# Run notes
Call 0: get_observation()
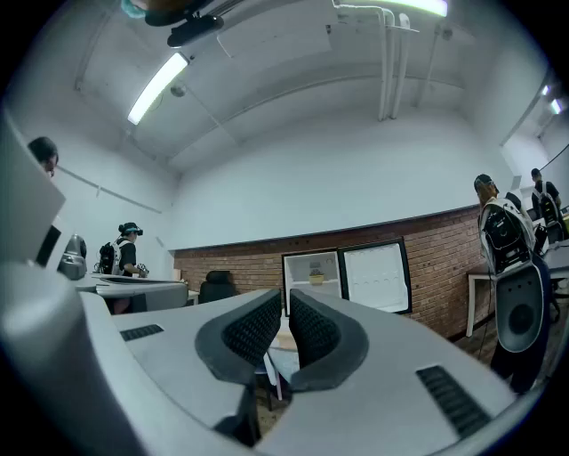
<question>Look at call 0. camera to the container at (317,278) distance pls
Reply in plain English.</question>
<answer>Maybe 0.94 m.</answer>
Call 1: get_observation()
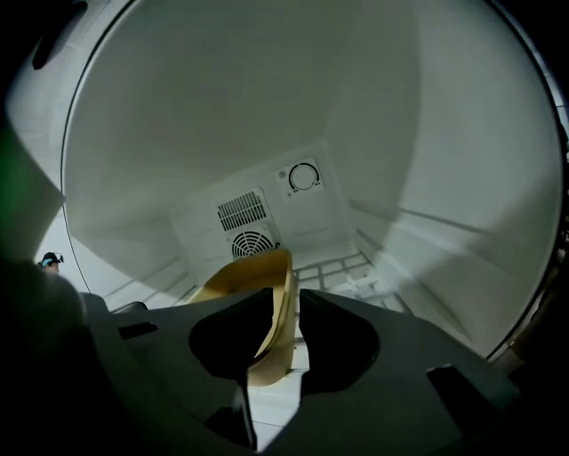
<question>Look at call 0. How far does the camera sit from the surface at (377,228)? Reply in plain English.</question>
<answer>Somewhere near 1.21 m.</answer>
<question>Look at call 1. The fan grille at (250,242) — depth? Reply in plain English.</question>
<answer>I'd say 0.23 m.</answer>
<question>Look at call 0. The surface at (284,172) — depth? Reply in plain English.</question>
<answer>Around 1.58 m.</answer>
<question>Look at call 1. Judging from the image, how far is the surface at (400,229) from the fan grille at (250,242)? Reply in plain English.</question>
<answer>Somewhere around 0.21 m.</answer>
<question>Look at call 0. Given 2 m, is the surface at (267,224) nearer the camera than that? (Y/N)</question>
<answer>Y</answer>
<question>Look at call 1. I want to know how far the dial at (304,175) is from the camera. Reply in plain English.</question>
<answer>Somewhere near 0.20 m.</answer>
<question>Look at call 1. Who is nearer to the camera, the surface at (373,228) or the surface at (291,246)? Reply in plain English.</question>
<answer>The surface at (373,228) sits closer.</answer>
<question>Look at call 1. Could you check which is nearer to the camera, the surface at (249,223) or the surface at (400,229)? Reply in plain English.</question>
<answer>the surface at (400,229)</answer>
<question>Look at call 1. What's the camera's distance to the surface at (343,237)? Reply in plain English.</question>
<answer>Its depth is about 0.22 m.</answer>
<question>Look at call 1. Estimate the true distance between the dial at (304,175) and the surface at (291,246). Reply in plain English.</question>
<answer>Best guess: 0.12 m.</answer>
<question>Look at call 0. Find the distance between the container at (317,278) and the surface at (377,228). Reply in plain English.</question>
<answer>Approximately 0.83 m.</answer>
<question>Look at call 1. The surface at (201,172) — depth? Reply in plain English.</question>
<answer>0.18 m.</answer>
